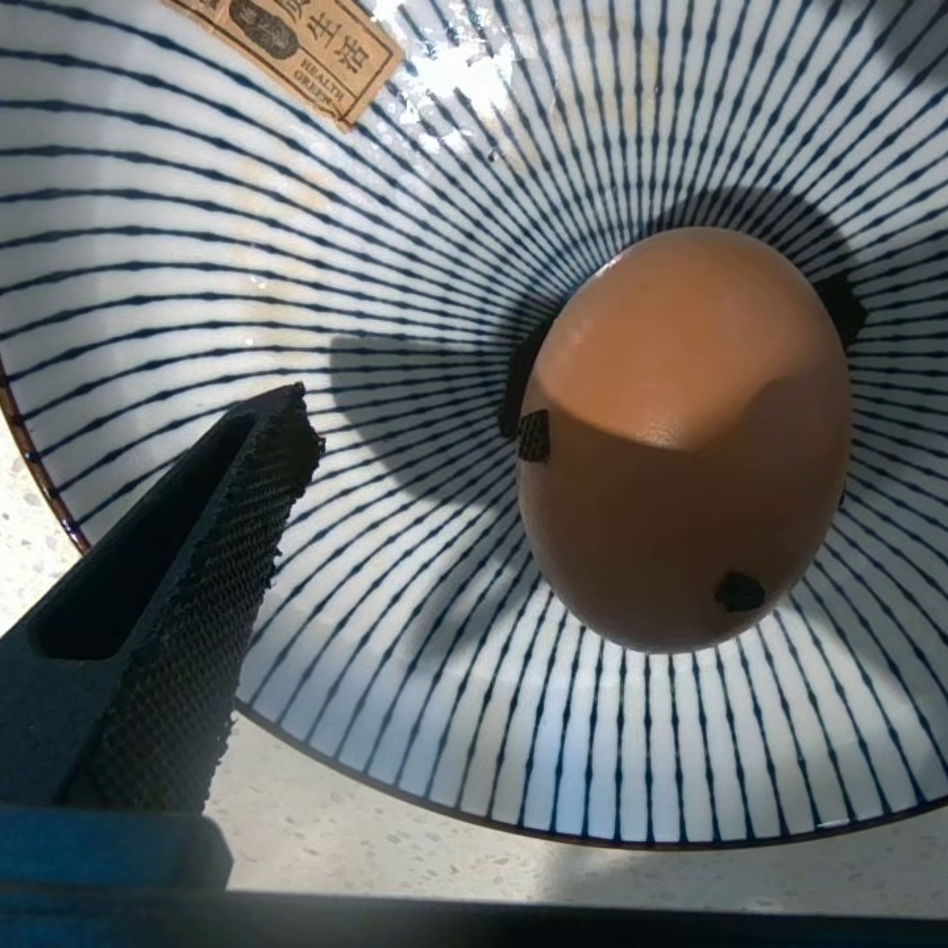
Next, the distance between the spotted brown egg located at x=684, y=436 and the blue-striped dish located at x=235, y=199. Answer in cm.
7.4 centimetres.
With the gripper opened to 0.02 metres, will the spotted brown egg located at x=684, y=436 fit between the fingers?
Nope.
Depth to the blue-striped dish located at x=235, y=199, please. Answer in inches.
4.8 inches.
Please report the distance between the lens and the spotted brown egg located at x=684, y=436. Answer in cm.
9.6 centimetres.
